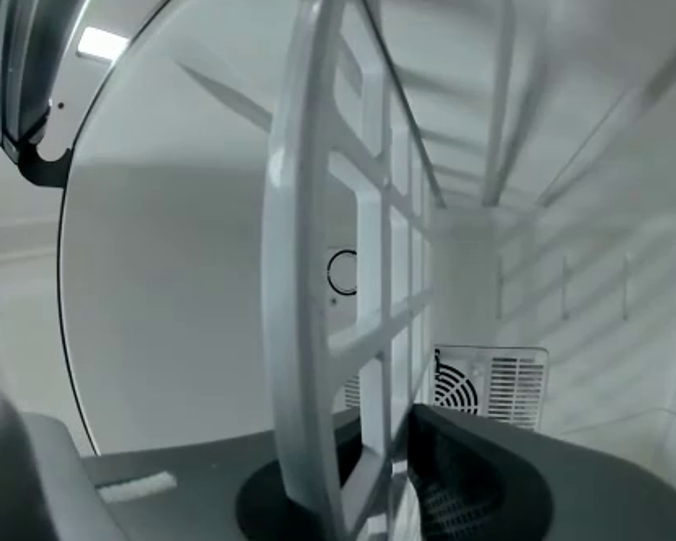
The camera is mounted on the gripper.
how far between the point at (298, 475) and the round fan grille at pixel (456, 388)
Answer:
They're about 20.1 centimeters apart.
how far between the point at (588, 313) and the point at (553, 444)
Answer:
They're about 17.8 centimeters apart.
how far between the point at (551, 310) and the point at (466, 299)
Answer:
They're about 7.8 centimeters apart.
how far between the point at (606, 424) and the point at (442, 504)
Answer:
They're about 23.7 centimeters apart.
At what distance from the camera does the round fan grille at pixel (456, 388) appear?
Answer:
Close to 19.2 centimeters.
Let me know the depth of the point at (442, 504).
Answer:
Estimated at 6.3 centimeters.
